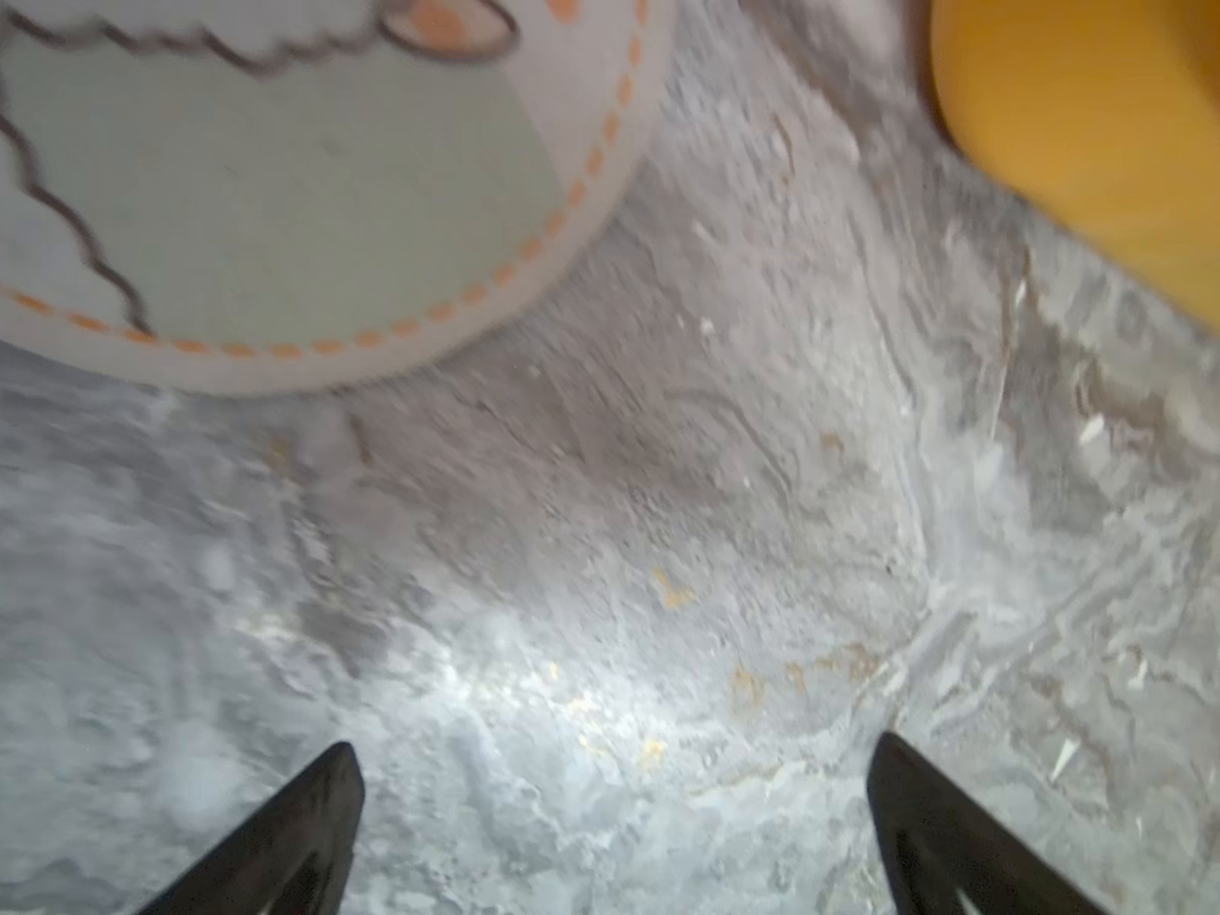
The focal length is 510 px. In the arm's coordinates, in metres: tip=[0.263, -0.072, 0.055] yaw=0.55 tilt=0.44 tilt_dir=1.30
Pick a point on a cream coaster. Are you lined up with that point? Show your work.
Cream coaster: pixel (253, 197)
Spot straight below the gripper: (566, 644)
Gap right in the image ≈ -0.058 m
Gap up in the image ≈ 0.097 m
Image right, in the arm's axes = (cos(yaw), sin(yaw)) = (cos(0.55), sin(0.55)) = (0.853, 0.523)
Image up, in the arm's axes = (-sin(yaw), cos(yaw)) = (-0.523, 0.853)
Move = gap right · image right + gap up · image up = -0.058 · (0.853, 0.523) + 0.097 · (-0.523, 0.853) = (-0.100, 0.052) m
Goal = tip + move = (0.263, -0.072) + (-0.100, 0.052) = (0.163, -0.020) m
Distance to move = √((-0.100)² + 0.052²) = 0.113 m
Lined up (within 0.02 m)? 0.113 ≥ 0.02, so no
